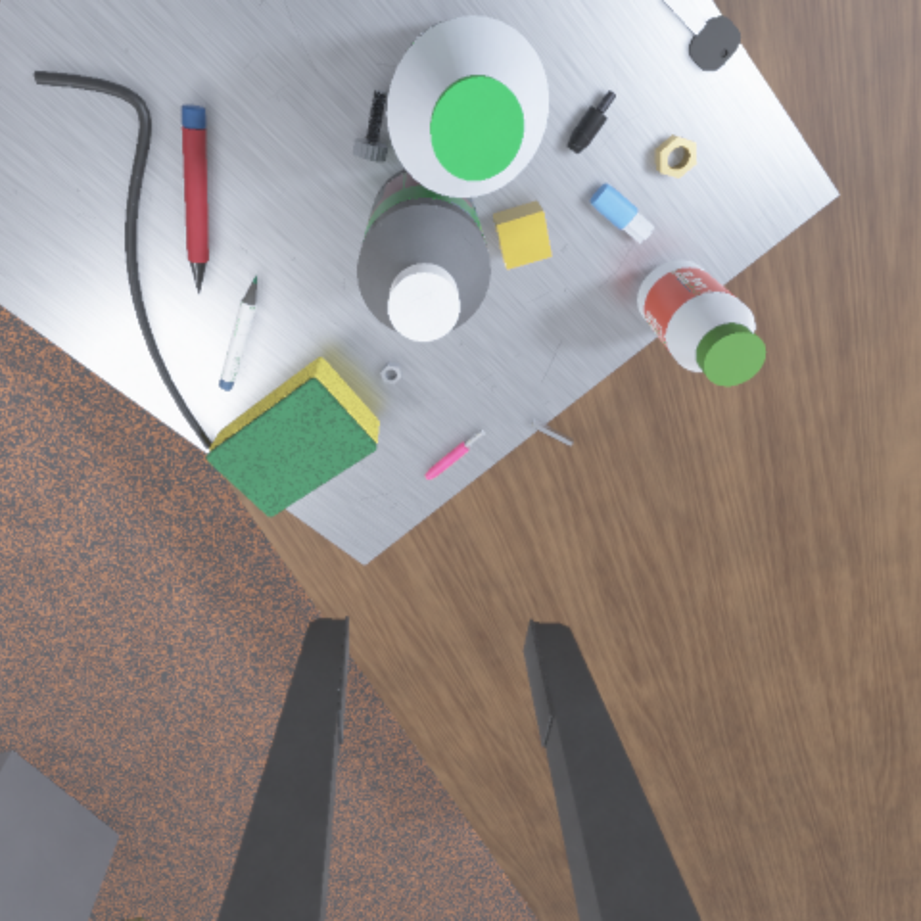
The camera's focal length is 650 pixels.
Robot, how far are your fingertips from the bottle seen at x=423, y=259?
200mm.
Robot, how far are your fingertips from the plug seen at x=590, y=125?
332mm.
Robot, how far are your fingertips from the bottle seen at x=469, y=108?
167mm.
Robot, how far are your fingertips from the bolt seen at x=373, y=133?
321mm.
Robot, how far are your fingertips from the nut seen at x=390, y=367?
338mm.
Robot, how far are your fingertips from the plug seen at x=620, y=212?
336mm.
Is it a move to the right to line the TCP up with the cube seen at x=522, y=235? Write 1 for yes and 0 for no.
1
